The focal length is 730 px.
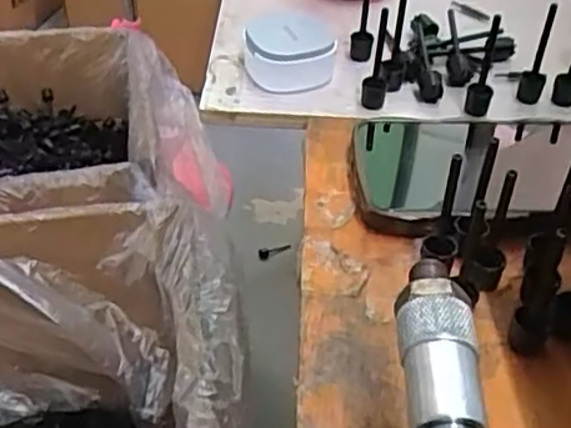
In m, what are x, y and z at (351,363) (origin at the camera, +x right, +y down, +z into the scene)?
(0.027, 0.060, 0.304)

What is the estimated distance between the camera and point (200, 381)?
59.3 centimetres

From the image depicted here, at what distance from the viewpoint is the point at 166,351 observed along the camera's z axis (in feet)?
2.574

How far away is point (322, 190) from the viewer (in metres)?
0.377

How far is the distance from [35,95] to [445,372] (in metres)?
0.940

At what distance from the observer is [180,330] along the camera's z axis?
63.9cm

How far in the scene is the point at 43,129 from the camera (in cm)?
98.0

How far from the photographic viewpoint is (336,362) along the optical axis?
0.303 m

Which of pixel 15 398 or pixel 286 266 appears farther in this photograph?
pixel 286 266

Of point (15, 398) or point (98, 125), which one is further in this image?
point (98, 125)

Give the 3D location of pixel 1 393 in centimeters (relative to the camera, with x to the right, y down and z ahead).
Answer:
(-30.8, 19.4, 80.9)

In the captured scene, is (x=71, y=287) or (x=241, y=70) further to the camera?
(x=71, y=287)

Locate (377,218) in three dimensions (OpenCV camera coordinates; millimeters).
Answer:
(44, 2, 351)

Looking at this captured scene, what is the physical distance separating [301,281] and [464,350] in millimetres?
123

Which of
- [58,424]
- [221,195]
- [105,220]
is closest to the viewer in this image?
[105,220]

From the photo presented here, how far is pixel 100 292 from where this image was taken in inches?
30.60

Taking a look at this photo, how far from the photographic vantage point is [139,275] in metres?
0.757

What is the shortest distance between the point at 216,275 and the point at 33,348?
26.5 cm

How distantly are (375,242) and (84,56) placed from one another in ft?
2.521

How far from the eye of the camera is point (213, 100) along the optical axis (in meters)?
0.438

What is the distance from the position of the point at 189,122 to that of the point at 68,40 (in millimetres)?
214

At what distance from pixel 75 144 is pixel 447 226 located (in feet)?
2.469

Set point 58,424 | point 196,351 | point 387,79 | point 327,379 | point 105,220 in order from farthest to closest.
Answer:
point 58,424 → point 105,220 → point 196,351 → point 387,79 → point 327,379
